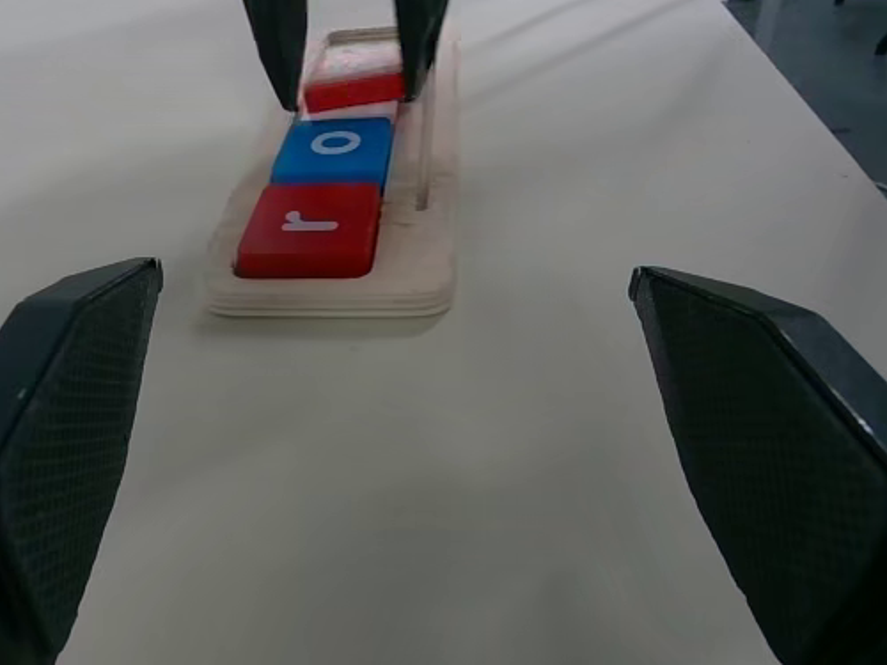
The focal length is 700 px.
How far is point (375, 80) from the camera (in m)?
0.23
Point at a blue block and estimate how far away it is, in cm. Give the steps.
Pixel: (321, 151)
Opposite edges: (281, 149), (390, 153)
Apparent size = sqrt((390 - 281)^2 + (153 - 149)^2) = 109 px
Physical size: about 3.5 cm
Depth = focal length * physical size / apparent size = 700 * 3.5 / 109 = 22.5 cm
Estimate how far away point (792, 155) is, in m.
0.22
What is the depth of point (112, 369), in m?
0.08
